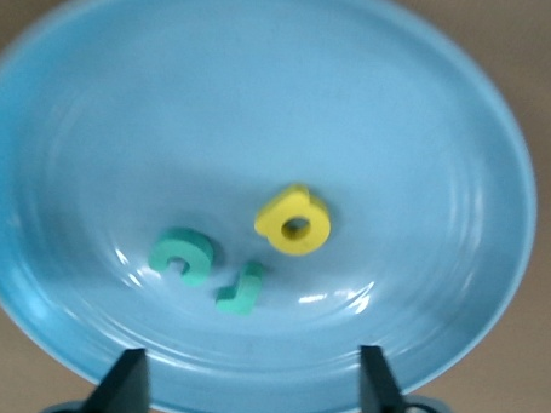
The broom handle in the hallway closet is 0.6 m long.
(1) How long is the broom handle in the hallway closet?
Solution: The broom handle is 0.6 m long.
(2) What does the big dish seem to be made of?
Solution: It seems to be made of smooth, shiny plastic.
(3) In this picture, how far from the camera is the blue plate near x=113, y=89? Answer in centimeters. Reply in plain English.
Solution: Around 15.5 cm.
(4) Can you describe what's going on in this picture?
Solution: A large oval blue dish sits on a plain brown surface, with a few small colorful pieces lying in it. One piece is yellow with a hole through it, and two are green and curved. Two dark gripper fingers show at the bottom edge of the view.
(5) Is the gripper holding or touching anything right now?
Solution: No, it looks empty.
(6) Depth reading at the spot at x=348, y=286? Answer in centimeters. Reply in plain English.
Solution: About 20.3 cm.
